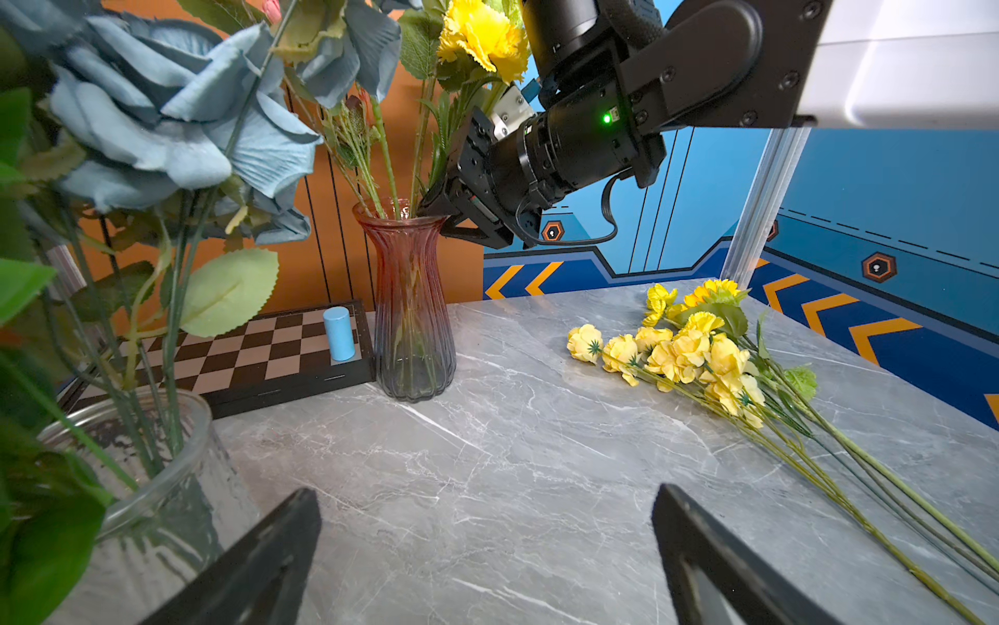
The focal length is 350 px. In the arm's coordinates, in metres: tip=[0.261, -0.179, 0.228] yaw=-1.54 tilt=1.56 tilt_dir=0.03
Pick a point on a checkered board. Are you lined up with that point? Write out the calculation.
Checkered board: pixel (268, 363)
Where the gripper would land if lowered vertically: below the image
Gap right in the image ≈ -0.259 m
Gap up in the image ≈ 0.290 m
Image right, in the arm's axes = (cos(yaw), sin(yaw)) = (cos(-1.54), sin(-1.54)) = (0.031, -1.000)
Image up, in the arm's axes = (-sin(yaw), cos(yaw)) = (1.000, 0.031)
Move = gap right * image right + gap up * image up = -0.259 * (0.031, -1.000) + 0.290 * (1.000, 0.031) = (0.282, 0.268) m
Goal = tip + move = (0.261, -0.179) + (0.282, 0.268) = (0.543, 0.089) m
Distance to move = sqrt(0.282^2 + 0.268^2) = 0.389 m
Lined up (within 0.02 m)? 0.389 >= 0.02, so no
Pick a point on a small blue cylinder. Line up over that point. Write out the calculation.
Small blue cylinder: pixel (338, 315)
Where the gripper would land if lowered vertically: below the image
Gap right in the image ≈ -0.172 m
Gap up in the image ≈ 0.305 m
Image right, in the arm's axes = (cos(yaw), sin(yaw)) = (cos(-1.54), sin(-1.54)) = (0.031, -1.000)
Image up, in the arm's axes = (-sin(yaw), cos(yaw)) = (1.000, 0.031)
Move = gap right * image right + gap up * image up = -0.172 * (0.031, -1.000) + 0.305 * (1.000, 0.031) = (0.300, 0.181) m
Goal = tip + move = (0.261, -0.179) + (0.300, 0.181) = (0.561, 0.002) m
Distance to move = sqrt(0.300^2 + 0.181^2) = 0.350 m
Lined up already (within 0.02 m)? 0.350 >= 0.02, so no
